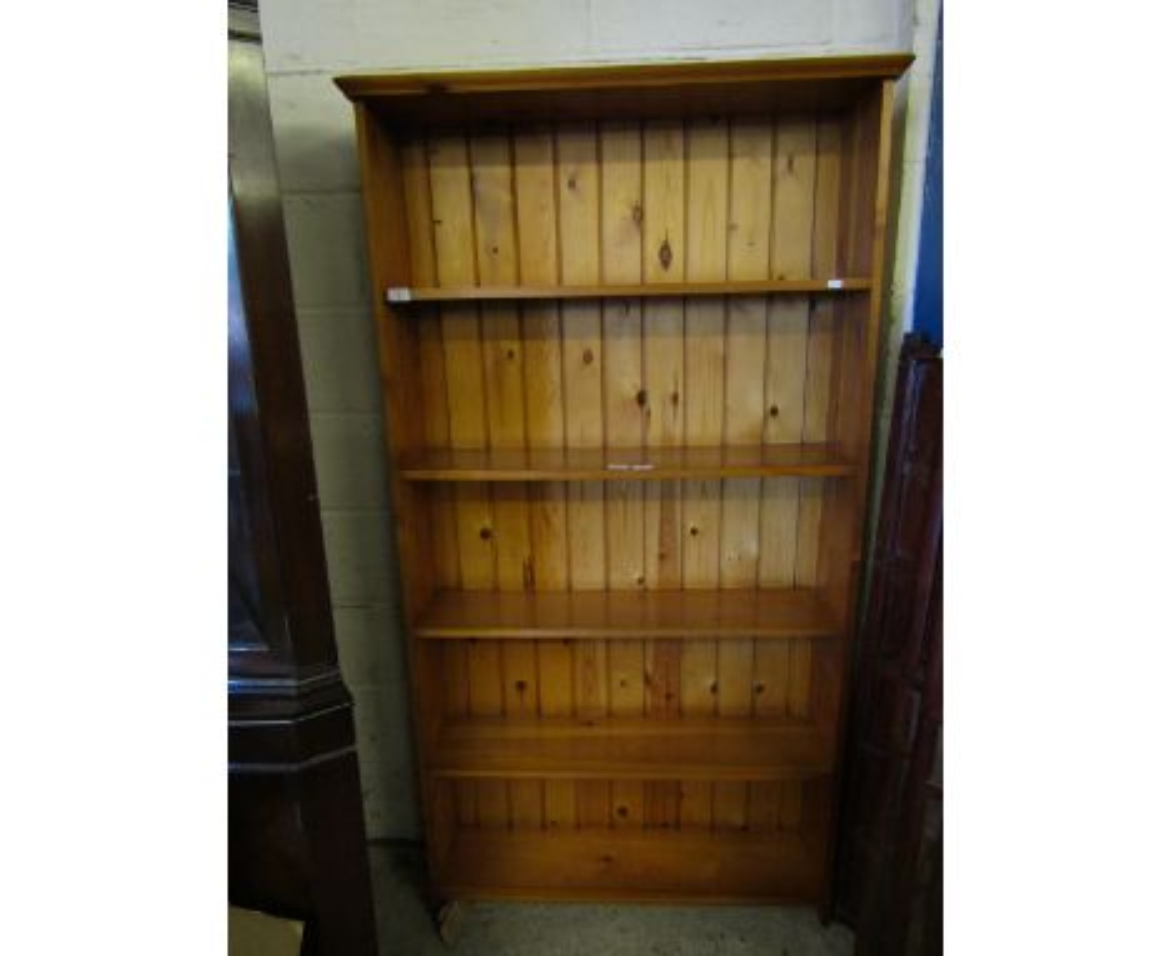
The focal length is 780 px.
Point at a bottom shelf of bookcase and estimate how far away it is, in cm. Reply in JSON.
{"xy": [631, 864], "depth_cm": 185.8}
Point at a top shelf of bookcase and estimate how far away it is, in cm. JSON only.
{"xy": [621, 88], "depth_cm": 137.9}
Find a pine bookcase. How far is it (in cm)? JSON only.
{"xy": [631, 461], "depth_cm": 159.7}
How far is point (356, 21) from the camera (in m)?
1.545
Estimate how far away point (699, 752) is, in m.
1.754
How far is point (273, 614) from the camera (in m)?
1.125
